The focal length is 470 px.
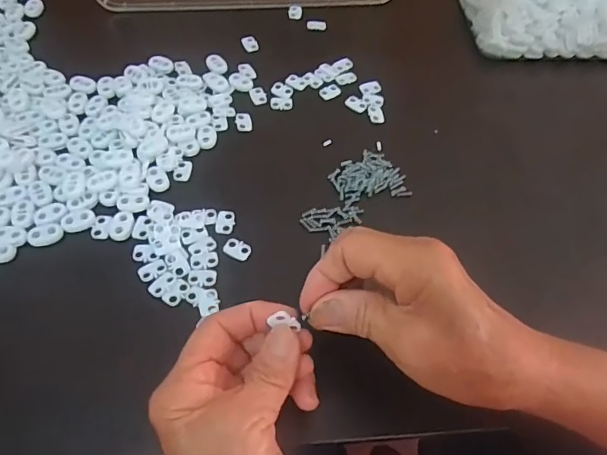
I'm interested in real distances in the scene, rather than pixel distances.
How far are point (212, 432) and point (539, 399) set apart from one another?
0.147 meters

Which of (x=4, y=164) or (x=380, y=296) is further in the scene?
(x=4, y=164)

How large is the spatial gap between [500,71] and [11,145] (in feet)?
1.417

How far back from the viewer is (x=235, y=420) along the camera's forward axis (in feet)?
0.684

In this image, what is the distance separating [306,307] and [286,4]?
0.363 m

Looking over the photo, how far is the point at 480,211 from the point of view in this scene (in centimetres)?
38.0

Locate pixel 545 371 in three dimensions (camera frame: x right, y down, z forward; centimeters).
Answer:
(11.0, 6.5, 21.4)

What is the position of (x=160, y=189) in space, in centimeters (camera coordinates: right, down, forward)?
(-10.7, -2.9, 35.4)

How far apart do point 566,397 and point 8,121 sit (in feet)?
1.363

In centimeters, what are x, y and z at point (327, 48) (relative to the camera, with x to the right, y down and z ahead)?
(2.3, -17.1, 45.3)

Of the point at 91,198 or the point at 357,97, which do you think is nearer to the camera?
the point at 91,198

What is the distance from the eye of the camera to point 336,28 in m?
0.470

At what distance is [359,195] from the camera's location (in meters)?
0.362

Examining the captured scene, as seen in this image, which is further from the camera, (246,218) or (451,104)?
(451,104)

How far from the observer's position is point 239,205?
35.3cm

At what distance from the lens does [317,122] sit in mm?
403

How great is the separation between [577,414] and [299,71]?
0.338 m

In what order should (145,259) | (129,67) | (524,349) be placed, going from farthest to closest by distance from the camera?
(129,67) > (145,259) > (524,349)

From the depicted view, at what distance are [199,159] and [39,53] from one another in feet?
0.628

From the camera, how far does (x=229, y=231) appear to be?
13.39 inches

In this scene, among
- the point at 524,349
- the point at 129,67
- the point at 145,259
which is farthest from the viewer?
the point at 129,67

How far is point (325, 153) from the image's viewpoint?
0.384 m

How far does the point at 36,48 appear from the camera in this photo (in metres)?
0.428
